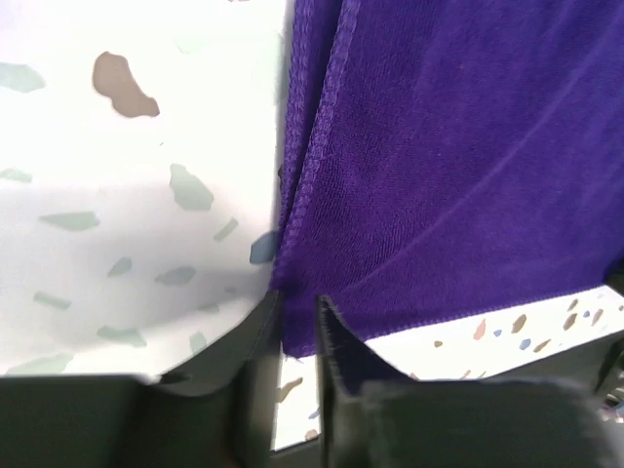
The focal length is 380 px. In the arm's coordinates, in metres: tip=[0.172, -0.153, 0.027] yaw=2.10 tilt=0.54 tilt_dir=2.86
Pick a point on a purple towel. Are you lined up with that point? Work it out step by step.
Purple towel: at (455, 192)
Spot straight below the gripper: (287, 284)
Gap right in the picture ≈ 0.082 m
Gap up in the picture ≈ 0.029 m
Picture right, in the arm's axes = (cos(yaw), sin(yaw)) = (cos(2.10), sin(2.10)) = (-0.505, 0.863)
Picture up, in the arm's axes = (-sin(yaw), cos(yaw)) = (-0.863, -0.505)
Move = gap right × picture right + gap up × picture up = 0.082 × (-0.505, 0.863) + 0.029 × (-0.863, -0.505) = (-0.066, 0.056) m
Target = tip + move = (0.172, -0.153) + (-0.066, 0.056) = (0.106, -0.097) m
Distance to move = √((-0.066)² + 0.056²) = 0.087 m
Lined up (within 0.02 m)? 0.087 ≥ 0.02, so no
